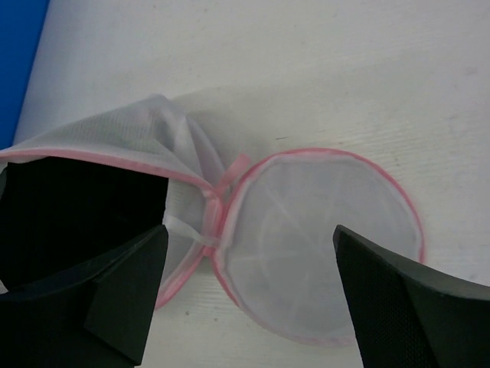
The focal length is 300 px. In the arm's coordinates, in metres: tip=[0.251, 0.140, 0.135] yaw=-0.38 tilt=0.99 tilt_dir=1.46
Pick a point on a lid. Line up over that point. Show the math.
Lid: at (249, 234)
Going straight down, the gripper lands at: (302, 217)
Gap right in the image ≈ -0.050 m
Gap up in the image ≈ -0.015 m
Image right, in the arm's axes = (cos(yaw), sin(yaw)) = (cos(-0.38), sin(-0.38)) = (0.929, -0.371)
Image up, in the arm's axes = (-sin(yaw), cos(yaw)) = (0.371, 0.929)
Move = gap right × image right + gap up × image up = -0.050 × (0.929, -0.371) + (-0.015) × (0.371, 0.929) = (-0.052, 0.005) m
Goal = tip + move = (0.251, 0.140) + (-0.052, 0.005) = (0.199, 0.145) m
Distance to move = √((-0.052)² + 0.005²) = 0.052 m
Lined up before the move (within 0.02 m)? 0.052 ≥ 0.02, so no
